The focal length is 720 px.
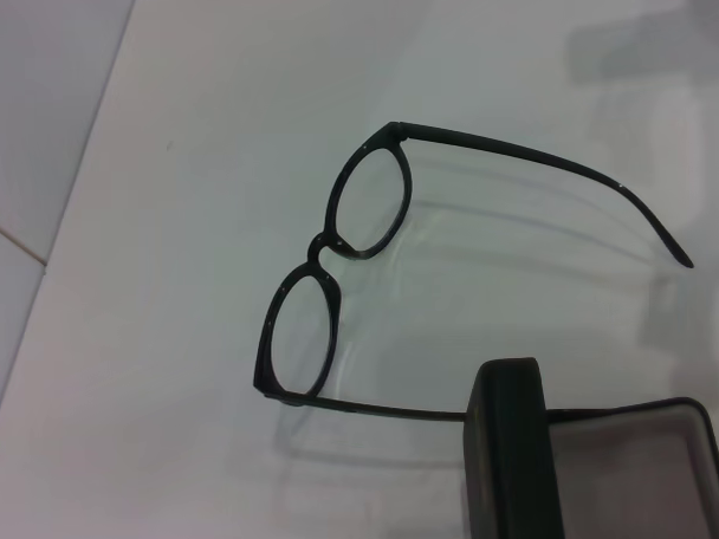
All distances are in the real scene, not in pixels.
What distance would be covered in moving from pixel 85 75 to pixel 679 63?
1.341 feet

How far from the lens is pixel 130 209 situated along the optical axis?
1.595 ft

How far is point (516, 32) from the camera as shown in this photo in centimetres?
42.5

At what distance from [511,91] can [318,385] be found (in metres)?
0.19

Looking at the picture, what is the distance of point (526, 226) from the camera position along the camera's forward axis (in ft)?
1.14

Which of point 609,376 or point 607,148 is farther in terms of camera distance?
point 607,148

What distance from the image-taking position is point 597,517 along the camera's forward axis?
0.25 meters

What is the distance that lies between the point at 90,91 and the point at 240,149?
0.15 meters

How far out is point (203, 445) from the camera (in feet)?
1.16

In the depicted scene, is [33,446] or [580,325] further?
[33,446]

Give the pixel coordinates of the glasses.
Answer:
(321, 246)

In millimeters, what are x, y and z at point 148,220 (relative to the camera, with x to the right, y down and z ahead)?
(-138, -32, 472)

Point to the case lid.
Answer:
(510, 456)

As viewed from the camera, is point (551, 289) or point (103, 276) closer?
point (551, 289)

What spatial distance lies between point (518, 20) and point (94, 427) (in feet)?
1.09

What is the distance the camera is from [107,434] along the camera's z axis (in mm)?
382

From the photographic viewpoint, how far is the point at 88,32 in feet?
1.82

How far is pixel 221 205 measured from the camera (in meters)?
0.45

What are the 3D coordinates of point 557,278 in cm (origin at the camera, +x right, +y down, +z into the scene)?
(8.9, 0.4, 32.4)
